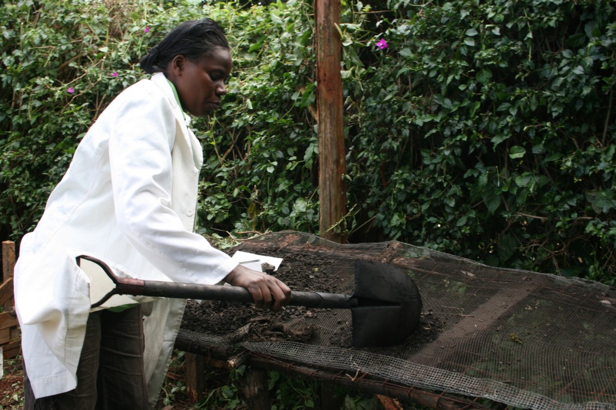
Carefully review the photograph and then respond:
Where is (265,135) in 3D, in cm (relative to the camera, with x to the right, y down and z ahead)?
(-33, -55, 459)

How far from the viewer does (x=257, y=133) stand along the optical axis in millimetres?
4629

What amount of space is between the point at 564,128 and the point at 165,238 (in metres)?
2.41

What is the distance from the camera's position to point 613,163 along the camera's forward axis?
3.00 m

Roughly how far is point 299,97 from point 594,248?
2.31 meters

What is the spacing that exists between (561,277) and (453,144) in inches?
40.8

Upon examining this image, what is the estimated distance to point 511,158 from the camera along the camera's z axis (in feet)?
11.1

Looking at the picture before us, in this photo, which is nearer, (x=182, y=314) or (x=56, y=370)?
(x=56, y=370)

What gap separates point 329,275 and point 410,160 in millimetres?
1076

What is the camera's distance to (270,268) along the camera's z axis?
10.6ft

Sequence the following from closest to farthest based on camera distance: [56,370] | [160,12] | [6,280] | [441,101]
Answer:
[56,370], [441,101], [6,280], [160,12]

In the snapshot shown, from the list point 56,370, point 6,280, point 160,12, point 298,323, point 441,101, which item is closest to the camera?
point 56,370

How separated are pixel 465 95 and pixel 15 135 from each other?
464 centimetres

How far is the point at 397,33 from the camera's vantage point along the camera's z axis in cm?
377

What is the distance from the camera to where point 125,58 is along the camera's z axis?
5582 mm

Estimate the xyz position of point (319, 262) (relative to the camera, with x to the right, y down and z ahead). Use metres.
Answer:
(0.07, 0.33, 3.38)

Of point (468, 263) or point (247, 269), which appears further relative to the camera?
point (468, 263)

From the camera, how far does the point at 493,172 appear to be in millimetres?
3436

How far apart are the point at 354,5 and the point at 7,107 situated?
4018 millimetres

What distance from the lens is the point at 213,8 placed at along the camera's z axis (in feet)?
18.6

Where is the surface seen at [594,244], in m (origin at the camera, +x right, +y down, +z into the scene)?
(1.61, 0.22, 3.25)

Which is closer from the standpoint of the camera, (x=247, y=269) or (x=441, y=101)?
(x=247, y=269)

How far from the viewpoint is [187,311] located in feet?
10.2
